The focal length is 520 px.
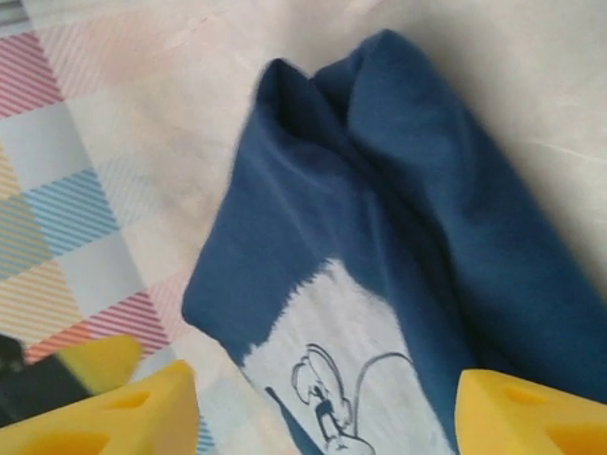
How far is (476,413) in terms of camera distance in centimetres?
8.2

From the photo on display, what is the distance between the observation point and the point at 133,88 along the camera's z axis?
371mm

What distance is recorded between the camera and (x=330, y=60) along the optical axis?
184mm

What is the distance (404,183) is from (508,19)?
5.0 centimetres

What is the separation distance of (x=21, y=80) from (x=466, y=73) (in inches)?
24.47

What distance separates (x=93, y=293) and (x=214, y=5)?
0.53 meters

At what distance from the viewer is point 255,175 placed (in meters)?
0.20

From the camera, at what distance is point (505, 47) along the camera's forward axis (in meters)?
0.13

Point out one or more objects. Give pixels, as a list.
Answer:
- shirt (349, 227)

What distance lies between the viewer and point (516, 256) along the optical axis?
0.429 ft

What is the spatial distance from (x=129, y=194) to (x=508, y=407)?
0.48 m

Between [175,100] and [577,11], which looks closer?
[577,11]

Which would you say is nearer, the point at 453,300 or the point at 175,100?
the point at 453,300

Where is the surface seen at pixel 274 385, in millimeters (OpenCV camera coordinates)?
(-14, 77, 259)

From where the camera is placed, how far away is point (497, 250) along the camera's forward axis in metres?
0.13

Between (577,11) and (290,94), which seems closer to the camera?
(577,11)

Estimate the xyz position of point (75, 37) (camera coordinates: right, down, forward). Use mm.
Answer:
(-194, -161, 437)

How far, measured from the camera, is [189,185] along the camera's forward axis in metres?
0.36
